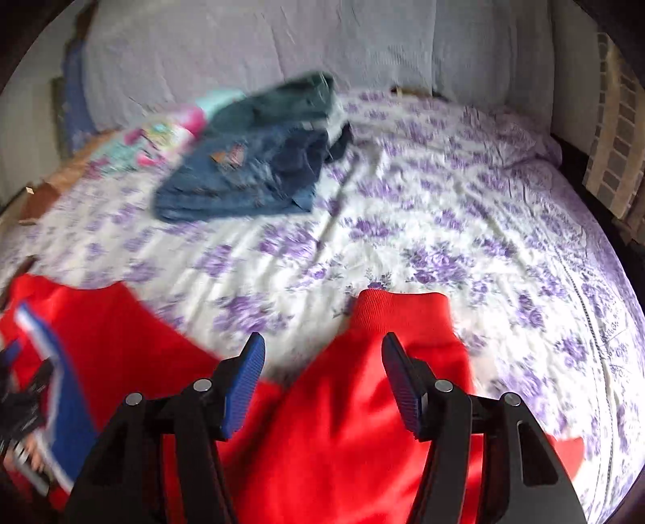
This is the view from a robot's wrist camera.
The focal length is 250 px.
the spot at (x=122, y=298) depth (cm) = 17.8
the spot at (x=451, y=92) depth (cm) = 49.5
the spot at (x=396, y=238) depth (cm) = 26.4
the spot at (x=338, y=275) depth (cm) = 22.9
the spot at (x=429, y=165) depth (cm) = 41.6
